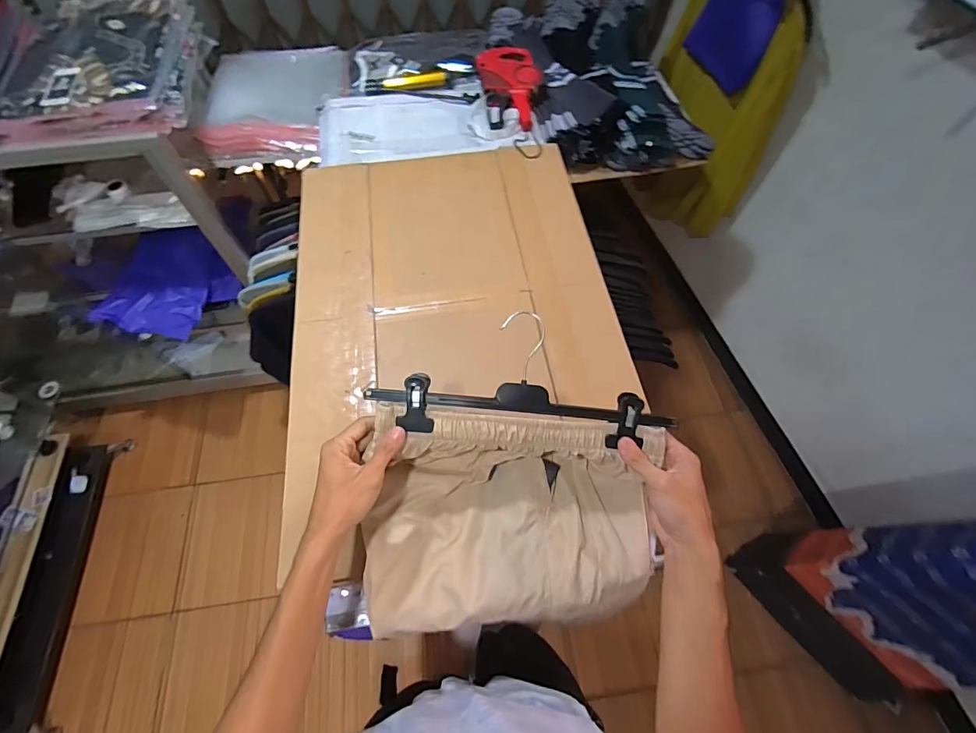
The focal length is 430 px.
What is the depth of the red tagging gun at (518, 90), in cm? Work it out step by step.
Edge pixels: (487, 48), (531, 130)
Physical size ~ 19.6 cm
Size in the image = sqrt((531 - 487)**2 + (130 - 48)**2) = 93 px
Depth = focal length * physical size / size in the image = 430 * 19.6 / 93 = 90.6 cm
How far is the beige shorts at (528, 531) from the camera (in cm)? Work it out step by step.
Edge pixels: (363, 583), (655, 537)
Physical size ~ 33.4 cm
Size in the image = sqrt((655 - 363)**2 + (583 - 537)**2) = 296 px
Depth = focal length * physical size / size in the image = 430 * 33.4 / 296 = 48.5 cm
